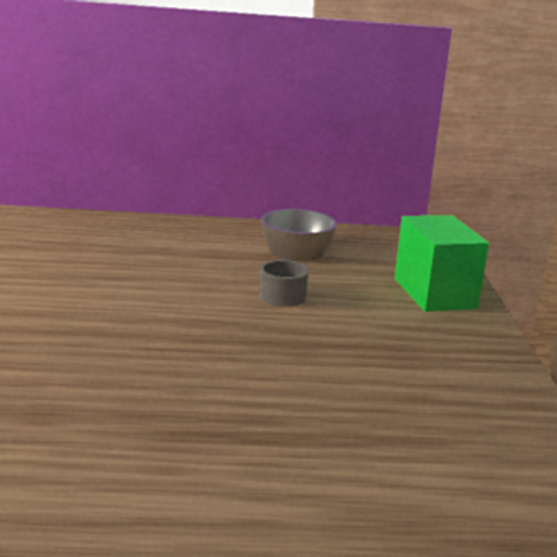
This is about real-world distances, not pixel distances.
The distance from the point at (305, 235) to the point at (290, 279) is 119 millimeters.
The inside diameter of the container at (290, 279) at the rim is 45 millimeters.
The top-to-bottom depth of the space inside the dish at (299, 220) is 37 millimeters.
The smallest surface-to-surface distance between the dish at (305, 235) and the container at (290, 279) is 69 millimeters.
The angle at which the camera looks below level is 23 deg.
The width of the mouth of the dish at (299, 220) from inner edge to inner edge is 84 millimeters.
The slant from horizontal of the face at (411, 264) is 90 deg.
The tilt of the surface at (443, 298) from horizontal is 90 deg.
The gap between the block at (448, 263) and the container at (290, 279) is 116 millimeters.
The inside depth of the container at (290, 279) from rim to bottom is 29 millimeters.
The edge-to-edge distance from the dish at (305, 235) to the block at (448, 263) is 87 millimeters.
